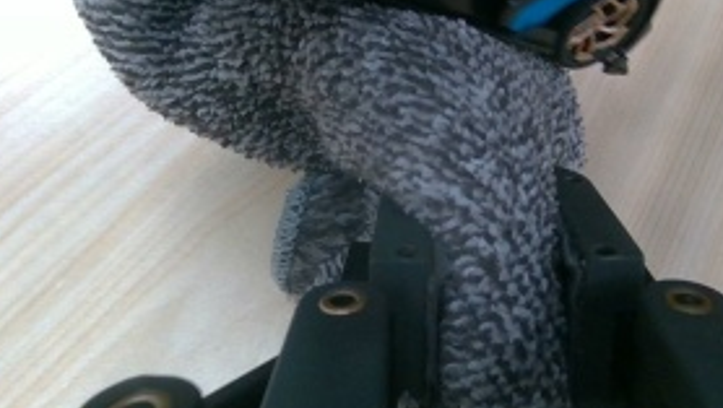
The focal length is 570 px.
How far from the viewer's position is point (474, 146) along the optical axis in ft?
0.250

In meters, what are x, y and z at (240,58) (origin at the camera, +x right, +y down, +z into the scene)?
(-0.019, -0.024, 0.094)

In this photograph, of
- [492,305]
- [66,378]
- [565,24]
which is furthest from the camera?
[66,378]

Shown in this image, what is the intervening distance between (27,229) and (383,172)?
132 mm

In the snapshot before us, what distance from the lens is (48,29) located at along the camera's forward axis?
20.4 cm

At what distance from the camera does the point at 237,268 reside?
165 millimetres

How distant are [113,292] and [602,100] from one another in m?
0.166

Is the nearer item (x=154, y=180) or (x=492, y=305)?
(x=492, y=305)

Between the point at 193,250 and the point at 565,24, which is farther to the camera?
the point at 193,250

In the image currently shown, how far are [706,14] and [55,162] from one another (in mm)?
241

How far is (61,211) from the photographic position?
0.174 m

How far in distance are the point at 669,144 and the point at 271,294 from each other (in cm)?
13.9

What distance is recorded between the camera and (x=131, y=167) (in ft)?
0.591

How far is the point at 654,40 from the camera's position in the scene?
7.97 inches

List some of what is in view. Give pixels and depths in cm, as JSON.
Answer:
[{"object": "bunched grey cloth", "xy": [399, 113], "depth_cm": 8.0}]

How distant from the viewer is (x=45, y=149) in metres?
0.183

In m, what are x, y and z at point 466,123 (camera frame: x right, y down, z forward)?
(0.015, -0.011, 0.077)

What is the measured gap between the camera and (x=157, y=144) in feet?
0.602
